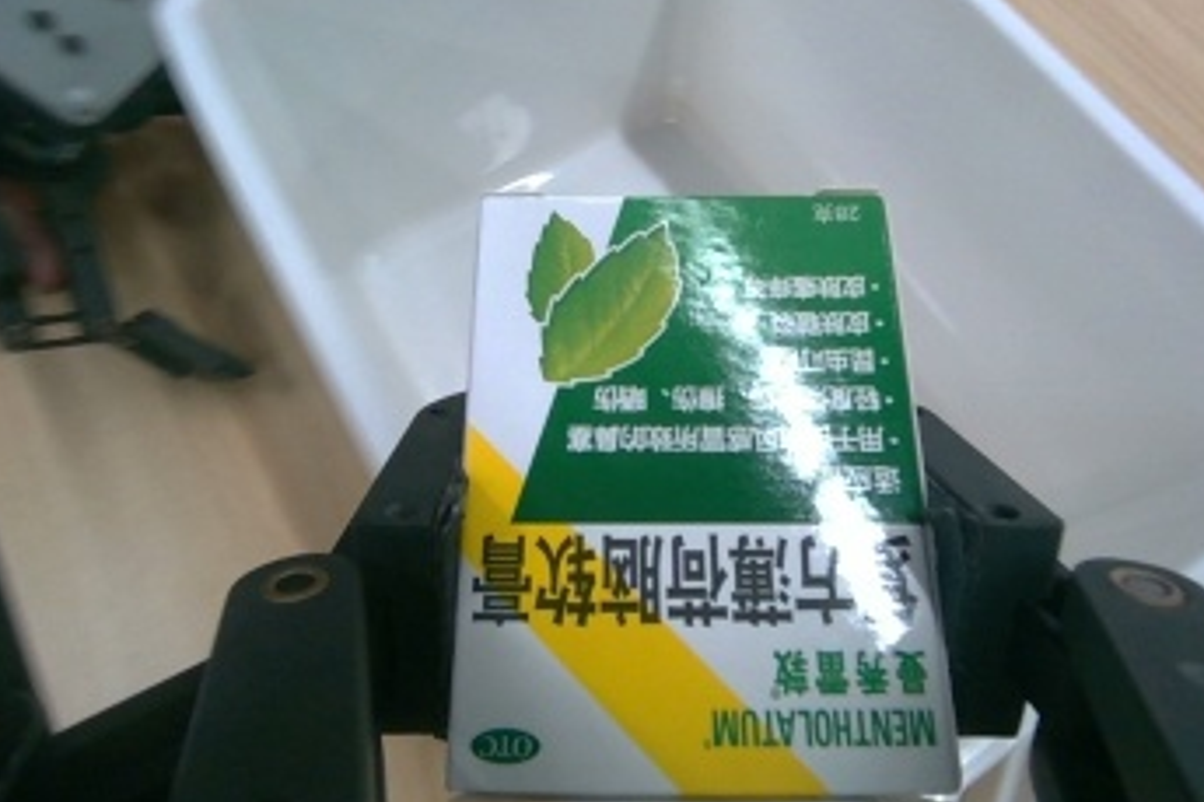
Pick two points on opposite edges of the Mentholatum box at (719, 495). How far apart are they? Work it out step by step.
Actual span: about 4.5 cm
Opposite edges: (470, 495), (922, 495)
Span in the image = 922 - 470 = 452 px
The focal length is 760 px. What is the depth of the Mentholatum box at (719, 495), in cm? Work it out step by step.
Distance from the camera = focal length * actual span / span in the image = 760 * 4.5 / 452 = 7.6 cm
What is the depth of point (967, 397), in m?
0.267
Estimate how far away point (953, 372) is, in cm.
26.9
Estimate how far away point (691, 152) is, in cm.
31.9
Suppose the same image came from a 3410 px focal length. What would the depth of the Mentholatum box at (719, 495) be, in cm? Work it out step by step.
Distance from the camera = focal length * actual span / span in the image = 3410 * 4.5 / 452 = 33.9 cm
